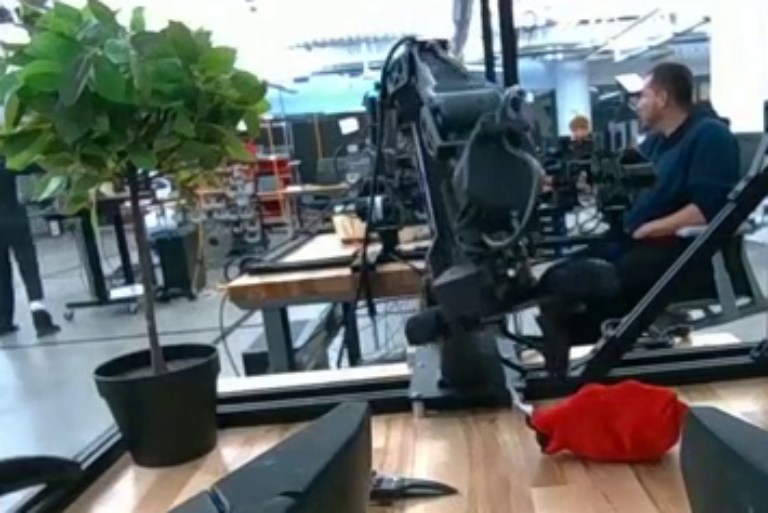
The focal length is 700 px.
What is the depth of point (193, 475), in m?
0.675
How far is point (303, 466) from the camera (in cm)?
8.2
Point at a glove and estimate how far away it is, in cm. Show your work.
Pixel: (613, 423)
Endpoints: (610, 386), (610, 462)
Size in pixels = 462 − 386 = 76 px
Physical size ≈ 6.7 cm
Distance from the camera = focal length × physical size ÷ size in pixels = 700 × 6.7 ÷ 76 = 61.7 cm
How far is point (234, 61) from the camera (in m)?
0.631
